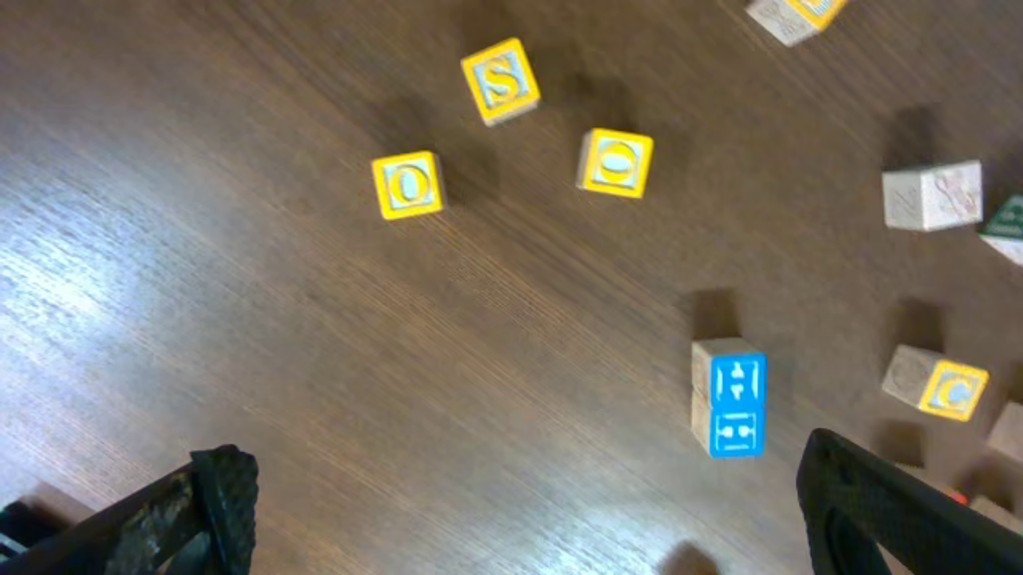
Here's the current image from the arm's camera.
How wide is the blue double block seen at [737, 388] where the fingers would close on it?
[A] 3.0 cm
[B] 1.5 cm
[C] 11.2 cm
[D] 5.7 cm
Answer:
A
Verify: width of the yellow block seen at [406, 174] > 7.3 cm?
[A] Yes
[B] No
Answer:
B
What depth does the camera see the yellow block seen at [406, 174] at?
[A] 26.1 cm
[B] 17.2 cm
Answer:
A
